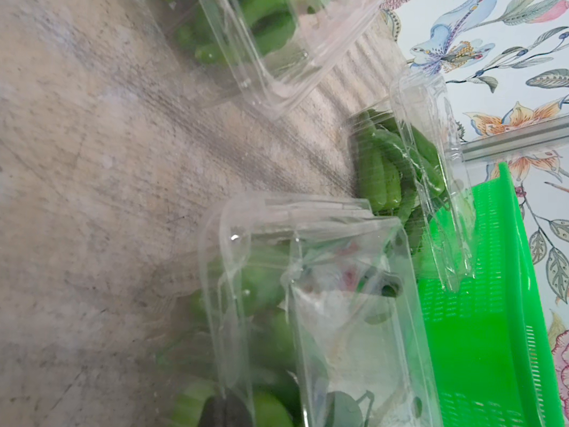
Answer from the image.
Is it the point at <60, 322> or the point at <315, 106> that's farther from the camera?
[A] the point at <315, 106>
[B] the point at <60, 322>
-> [A]
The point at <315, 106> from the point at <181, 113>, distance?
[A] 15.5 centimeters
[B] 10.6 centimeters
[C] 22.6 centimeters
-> [A]
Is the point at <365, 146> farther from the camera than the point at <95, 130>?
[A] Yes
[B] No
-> [A]
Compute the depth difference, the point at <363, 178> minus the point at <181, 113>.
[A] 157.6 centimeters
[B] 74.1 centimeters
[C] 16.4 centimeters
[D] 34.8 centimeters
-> [C]
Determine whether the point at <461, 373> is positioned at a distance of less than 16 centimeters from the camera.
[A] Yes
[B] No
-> [B]
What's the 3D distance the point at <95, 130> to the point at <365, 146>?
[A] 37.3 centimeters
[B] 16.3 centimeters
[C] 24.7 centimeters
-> [C]
